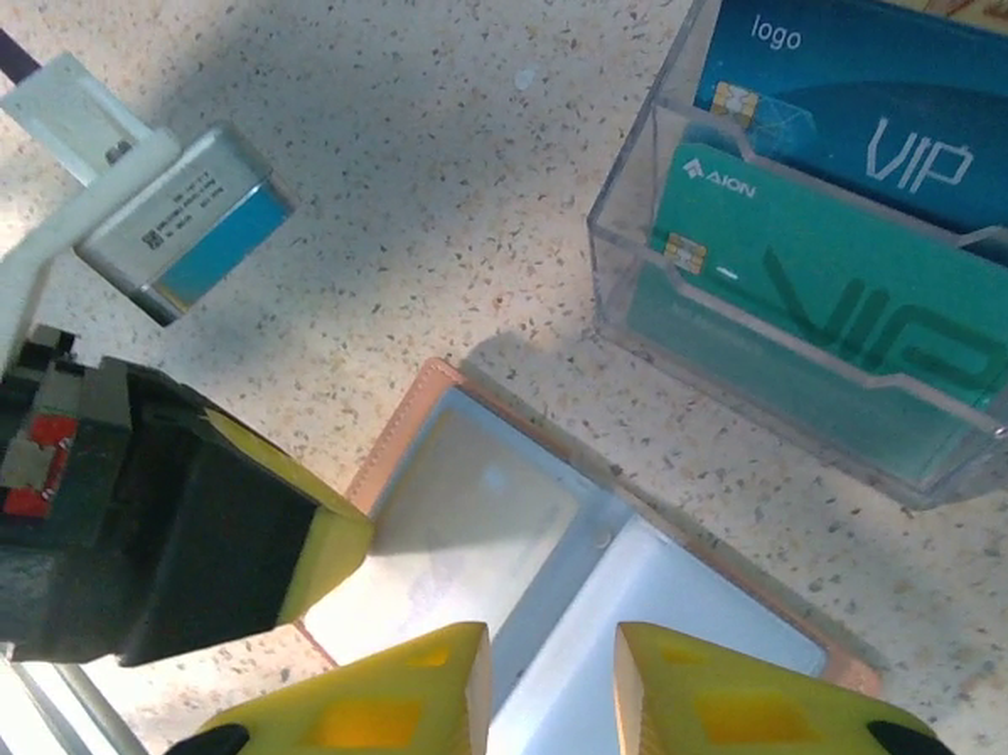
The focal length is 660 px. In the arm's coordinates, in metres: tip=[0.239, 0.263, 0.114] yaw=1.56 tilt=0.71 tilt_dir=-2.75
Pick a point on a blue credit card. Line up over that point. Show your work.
Blue credit card: pixel (934, 117)
Where the gripper would land: (656, 596)
Gap right in the picture ≈ 0.068 m
Gap up in the picture ≈ 0.102 m
Picture right, in the arm's axes = (cos(yaw), sin(yaw)) = (cos(1.56), sin(1.56)) = (0.011, 1.000)
Picture up, in the arm's axes = (-sin(yaw), cos(yaw)) = (-1.000, 0.011)
Move = gap right × picture right + gap up × picture up = 0.068 × (0.011, 1.000) + 0.102 × (-1.000, 0.011) = (-0.101, 0.069) m
Goal = tip + move = (0.239, 0.263) + (-0.101, 0.069) = (0.138, 0.332) m
Distance to move = √((-0.101)² + 0.069²) = 0.122 m
Lined up to begin with (within 0.02 m)? 0.122 ≥ 0.02, so no
